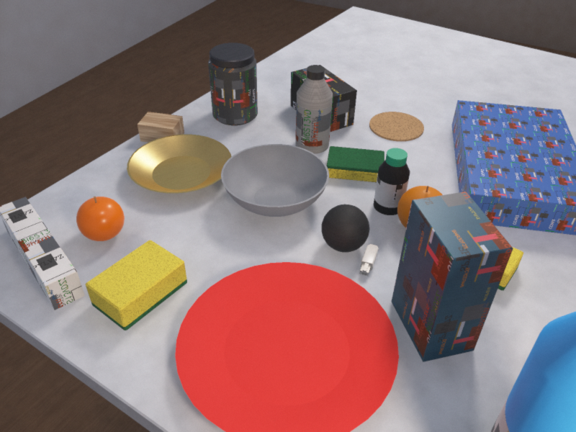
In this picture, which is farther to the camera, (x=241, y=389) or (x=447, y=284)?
(x=241, y=389)

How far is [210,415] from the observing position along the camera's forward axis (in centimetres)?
55.5

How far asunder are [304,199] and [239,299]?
225 millimetres

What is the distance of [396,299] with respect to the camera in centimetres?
68.2

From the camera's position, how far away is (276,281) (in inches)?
27.86

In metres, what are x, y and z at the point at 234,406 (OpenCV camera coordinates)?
(-0.056, 0.200, 0.572)

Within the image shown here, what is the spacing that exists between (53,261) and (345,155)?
479mm

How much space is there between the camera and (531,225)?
805 mm

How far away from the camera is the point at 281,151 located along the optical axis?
0.890 metres

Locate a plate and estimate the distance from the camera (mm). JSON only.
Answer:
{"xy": [178, 163], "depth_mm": 922}

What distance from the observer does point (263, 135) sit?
100.2 centimetres

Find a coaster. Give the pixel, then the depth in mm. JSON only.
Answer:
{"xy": [396, 126], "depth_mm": 1026}

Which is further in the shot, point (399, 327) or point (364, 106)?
point (364, 106)

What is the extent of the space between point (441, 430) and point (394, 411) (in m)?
0.050

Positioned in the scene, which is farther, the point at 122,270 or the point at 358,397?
the point at 122,270

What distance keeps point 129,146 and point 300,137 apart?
30.3 cm

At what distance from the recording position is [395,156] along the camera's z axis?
2.565 feet

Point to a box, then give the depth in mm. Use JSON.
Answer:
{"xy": [42, 253], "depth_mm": 694}

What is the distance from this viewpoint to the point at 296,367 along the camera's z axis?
61.8 centimetres

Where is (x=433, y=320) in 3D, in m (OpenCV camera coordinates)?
(0.156, 0.113, 0.587)
